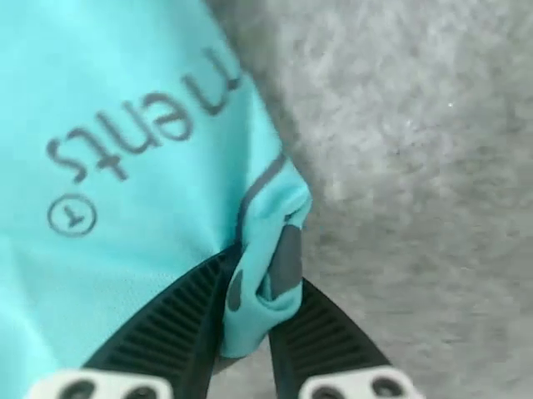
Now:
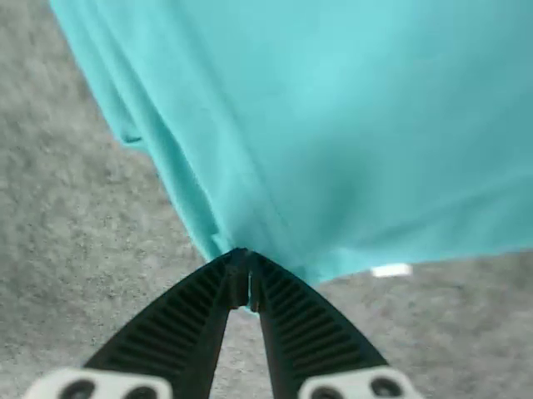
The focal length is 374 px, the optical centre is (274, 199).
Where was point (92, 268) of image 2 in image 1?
out of view
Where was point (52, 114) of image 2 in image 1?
out of view
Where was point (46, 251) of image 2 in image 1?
out of view
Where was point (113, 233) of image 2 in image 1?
out of view
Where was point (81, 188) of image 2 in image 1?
out of view
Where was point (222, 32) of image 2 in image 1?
out of view
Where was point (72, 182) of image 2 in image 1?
out of view
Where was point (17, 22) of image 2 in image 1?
out of view
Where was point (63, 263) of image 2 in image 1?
out of view
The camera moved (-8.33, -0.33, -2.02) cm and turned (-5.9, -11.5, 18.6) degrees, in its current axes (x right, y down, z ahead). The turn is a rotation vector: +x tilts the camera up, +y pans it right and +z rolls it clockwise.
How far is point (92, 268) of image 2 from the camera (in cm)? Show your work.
Match in image 1: out of view, so can't triangulate
Depth by eye ≈ 17.0 cm
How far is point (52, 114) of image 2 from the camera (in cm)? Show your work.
Match in image 1: out of view, so can't triangulate
Depth by eye ≈ 13.3 cm
